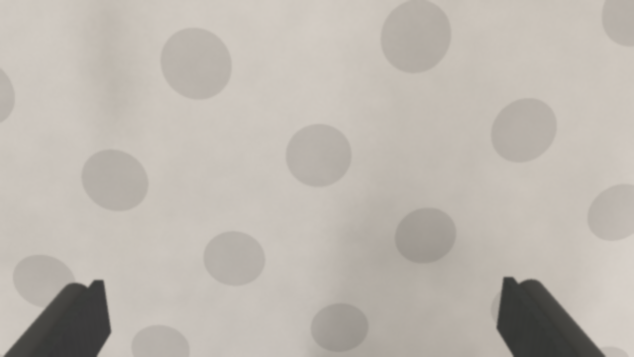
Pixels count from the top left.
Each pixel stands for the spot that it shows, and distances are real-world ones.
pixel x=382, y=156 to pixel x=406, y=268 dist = 3.2 centimetres
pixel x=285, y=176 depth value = 12.2 centimetres
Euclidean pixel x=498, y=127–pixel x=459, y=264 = 3.8 centimetres
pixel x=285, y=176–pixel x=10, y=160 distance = 6.6 centimetres
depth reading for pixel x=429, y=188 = 12.5 centimetres
